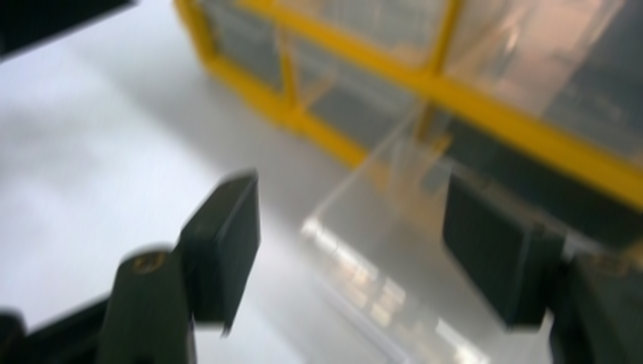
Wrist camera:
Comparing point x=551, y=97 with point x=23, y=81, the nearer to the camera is point x=551, y=97.
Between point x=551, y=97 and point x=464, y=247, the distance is 0.092 meters.
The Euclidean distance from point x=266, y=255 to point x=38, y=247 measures 0.178 meters.
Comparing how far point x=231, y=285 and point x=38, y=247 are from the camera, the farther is point x=38, y=247.
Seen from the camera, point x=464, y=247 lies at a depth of 0.091 meters.
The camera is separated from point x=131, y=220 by 0.265 meters.
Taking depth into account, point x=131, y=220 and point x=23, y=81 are 0.255 meters apart.
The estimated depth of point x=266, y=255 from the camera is 0.245 meters.
